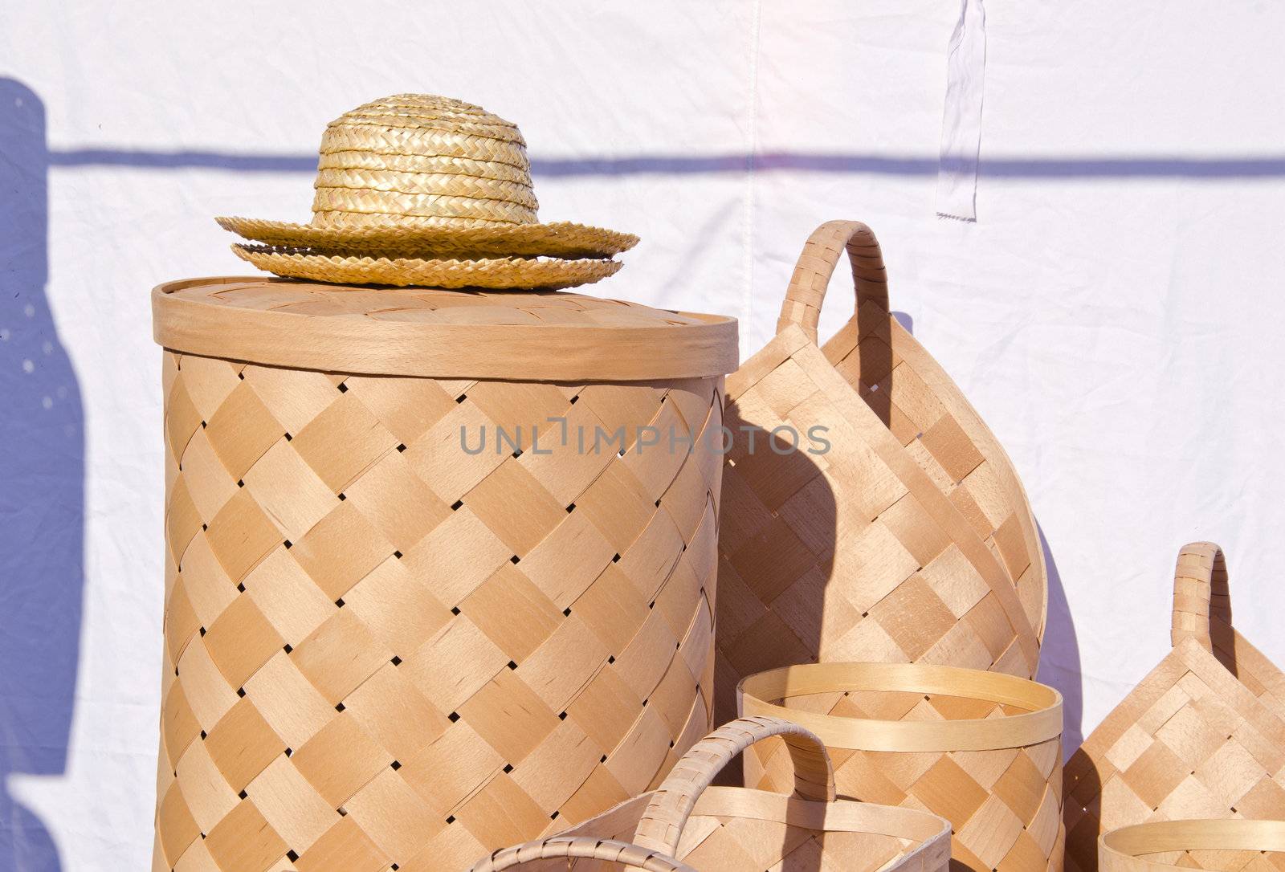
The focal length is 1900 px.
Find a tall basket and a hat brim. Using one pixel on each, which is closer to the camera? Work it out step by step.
Tall basket: pixel (867, 499), depth: about 163.5 cm
Hat brim: pixel (438, 240), depth: about 143.8 cm
Compare the depths: 143.8 < 163.5
Answer: hat brim
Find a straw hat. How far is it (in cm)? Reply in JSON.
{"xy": [430, 205], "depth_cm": 146.7}
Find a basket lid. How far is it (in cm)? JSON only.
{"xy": [440, 333], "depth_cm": 130.7}
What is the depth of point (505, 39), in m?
2.068
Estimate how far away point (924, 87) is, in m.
2.057
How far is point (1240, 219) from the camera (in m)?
2.036
